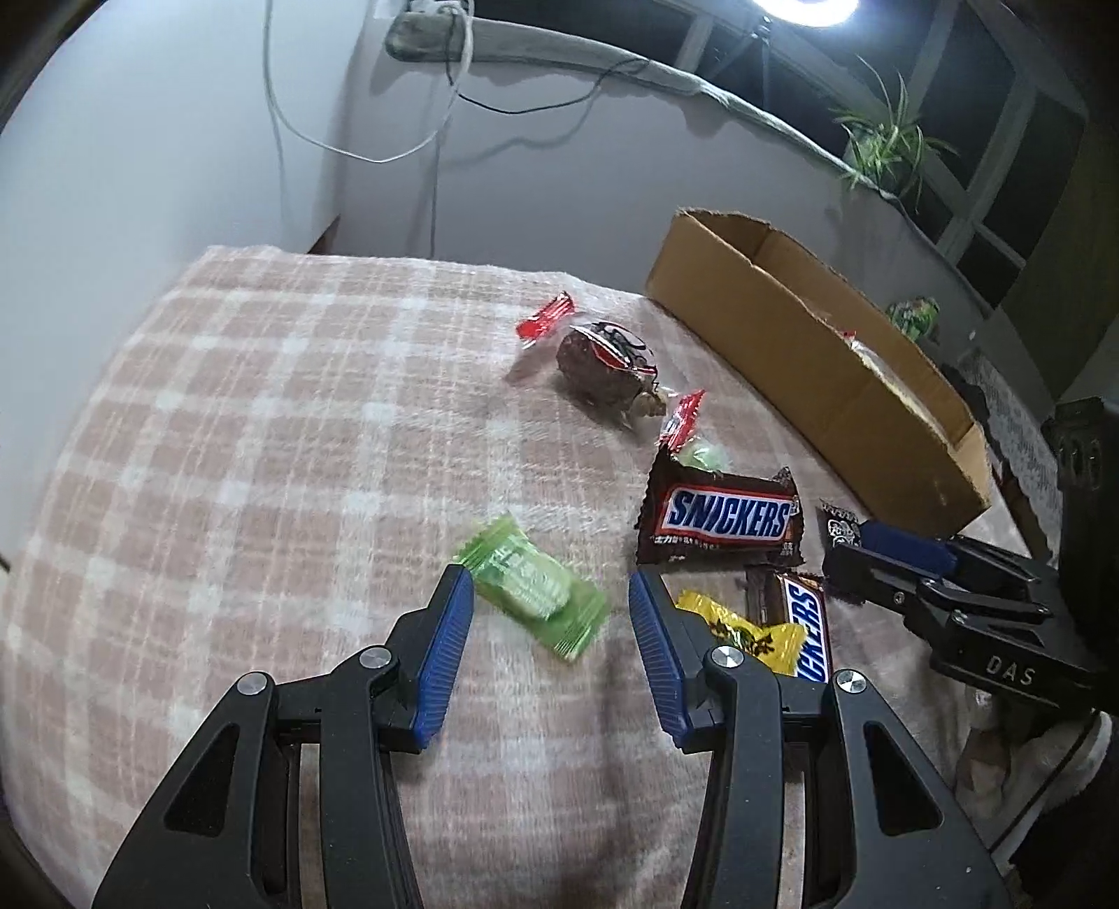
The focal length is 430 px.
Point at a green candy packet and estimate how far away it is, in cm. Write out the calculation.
Location: (561, 607)
Opposite edges: (474, 536), (593, 636)
Size in pixels = sqrt((593 - 474)^2 + (636 - 536)^2) = 155 px
Real size: about 4.8 cm
Distance from the camera = focal length * real size / size in pixels = 430 * 4.8 / 155 = 13.3 cm
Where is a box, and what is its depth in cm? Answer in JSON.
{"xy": [736, 279], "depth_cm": 20.6}
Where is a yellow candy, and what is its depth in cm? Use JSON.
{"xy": [775, 645], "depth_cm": 11.0}
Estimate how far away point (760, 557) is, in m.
0.157
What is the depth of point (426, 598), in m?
0.116
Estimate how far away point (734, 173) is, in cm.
51.4
